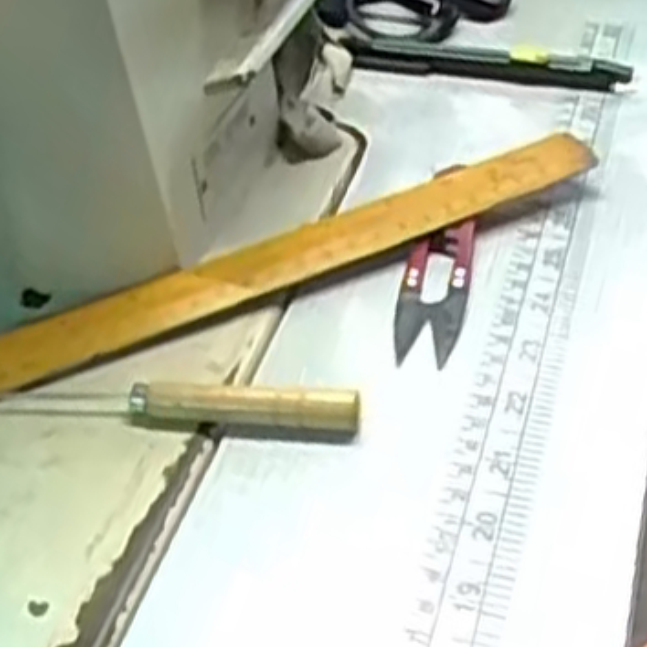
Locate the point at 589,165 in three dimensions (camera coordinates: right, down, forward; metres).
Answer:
(0.098, -0.059, 0.446)

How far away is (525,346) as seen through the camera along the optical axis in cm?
39.4

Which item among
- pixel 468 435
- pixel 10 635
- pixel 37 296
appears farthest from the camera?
pixel 37 296

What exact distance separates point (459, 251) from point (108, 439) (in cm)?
14.3

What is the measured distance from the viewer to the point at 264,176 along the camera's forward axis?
483 mm

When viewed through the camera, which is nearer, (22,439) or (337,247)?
(22,439)

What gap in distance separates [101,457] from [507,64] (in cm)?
26.5

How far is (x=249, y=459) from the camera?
1.171ft

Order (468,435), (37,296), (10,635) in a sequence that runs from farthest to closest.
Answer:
1. (37,296)
2. (468,435)
3. (10,635)

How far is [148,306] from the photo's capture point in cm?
40.9

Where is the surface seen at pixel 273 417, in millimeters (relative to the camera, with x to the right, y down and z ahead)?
(-16, 29, 367)

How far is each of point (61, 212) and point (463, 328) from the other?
0.139m

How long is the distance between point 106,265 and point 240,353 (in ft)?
0.188

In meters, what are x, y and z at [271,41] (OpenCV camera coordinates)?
(-0.018, -0.095, 0.401)

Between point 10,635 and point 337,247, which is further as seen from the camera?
point 337,247

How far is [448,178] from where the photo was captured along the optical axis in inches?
17.55

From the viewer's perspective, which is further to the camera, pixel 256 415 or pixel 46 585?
pixel 256 415

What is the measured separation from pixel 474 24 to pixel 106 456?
30.0 centimetres

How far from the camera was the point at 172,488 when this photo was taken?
1.154ft

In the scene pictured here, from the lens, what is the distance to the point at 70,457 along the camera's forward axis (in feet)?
1.197

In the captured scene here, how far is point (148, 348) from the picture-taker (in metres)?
0.396

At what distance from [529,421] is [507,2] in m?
0.277

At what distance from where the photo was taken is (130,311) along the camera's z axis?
1.337 feet
